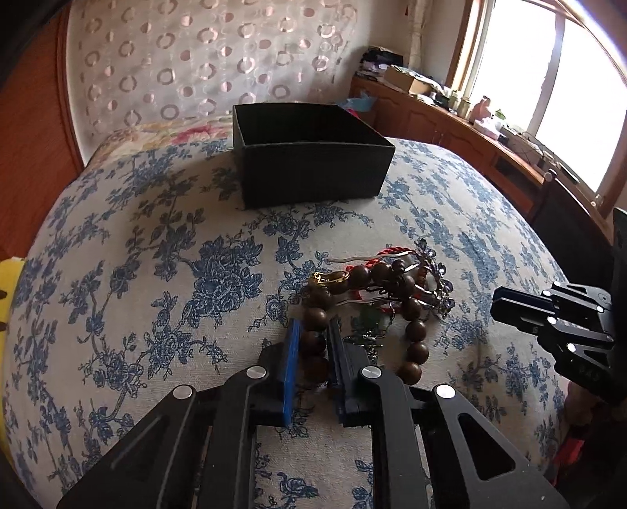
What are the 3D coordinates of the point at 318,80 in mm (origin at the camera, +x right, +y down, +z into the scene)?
(48, -1592, 1612)

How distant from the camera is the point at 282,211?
0.625 feet

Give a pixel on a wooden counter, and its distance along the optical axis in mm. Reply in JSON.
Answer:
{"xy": [477, 145], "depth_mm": 972}

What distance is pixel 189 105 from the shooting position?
140.9 cm

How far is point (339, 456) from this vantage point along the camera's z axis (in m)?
0.090

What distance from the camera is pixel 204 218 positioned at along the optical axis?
17.5 centimetres

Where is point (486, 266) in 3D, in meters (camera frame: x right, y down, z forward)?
(0.167, 0.000, 0.189)

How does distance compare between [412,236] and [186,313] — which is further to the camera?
[412,236]

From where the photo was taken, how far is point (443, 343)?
13.6 centimetres

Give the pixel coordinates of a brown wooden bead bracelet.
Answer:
(412, 309)

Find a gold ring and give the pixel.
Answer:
(329, 277)

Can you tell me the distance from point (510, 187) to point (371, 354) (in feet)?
4.290

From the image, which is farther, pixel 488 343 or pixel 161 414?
pixel 488 343

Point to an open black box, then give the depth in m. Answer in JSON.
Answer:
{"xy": [309, 153], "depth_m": 0.161}

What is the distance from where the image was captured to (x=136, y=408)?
8.4 cm

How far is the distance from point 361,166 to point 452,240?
0.112 m

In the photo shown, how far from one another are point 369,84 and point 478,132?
3.528 ft

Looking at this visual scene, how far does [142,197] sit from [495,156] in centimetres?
141.8

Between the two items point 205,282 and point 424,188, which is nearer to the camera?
point 205,282

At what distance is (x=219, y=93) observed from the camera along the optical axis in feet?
4.747

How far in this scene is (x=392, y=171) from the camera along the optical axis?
0.880ft
